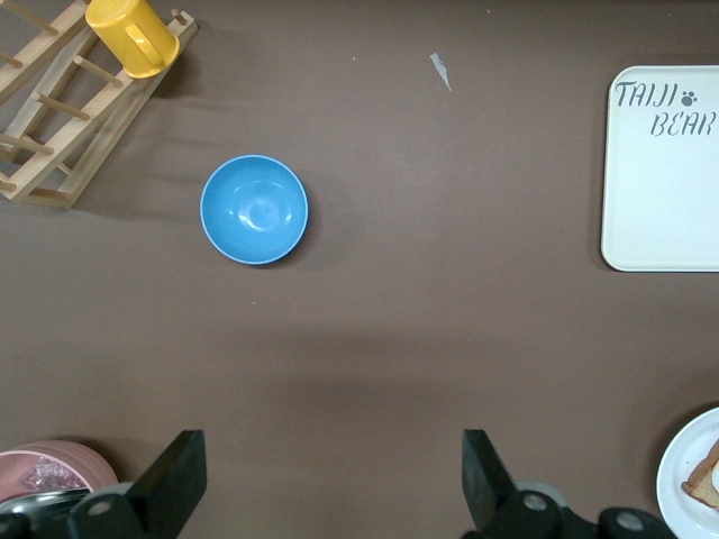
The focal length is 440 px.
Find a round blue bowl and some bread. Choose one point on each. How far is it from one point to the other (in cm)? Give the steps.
Round blue bowl: pixel (253, 204), depth: about 57.5 cm
Bread: pixel (700, 487), depth: about 58.1 cm
Difference across the image: about 70.8 cm
Depth difference = 58.1 - 57.5 = 0.6 cm
Distance = sqrt(difference across the image^2 + depth difference^2) = sqrt(70.8^2 + 0.6^2) = 70.8 cm
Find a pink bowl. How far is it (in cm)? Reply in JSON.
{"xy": [93, 471], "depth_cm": 56.1}
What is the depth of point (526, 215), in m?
0.582
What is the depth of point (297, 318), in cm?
60.0
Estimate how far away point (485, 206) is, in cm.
58.2
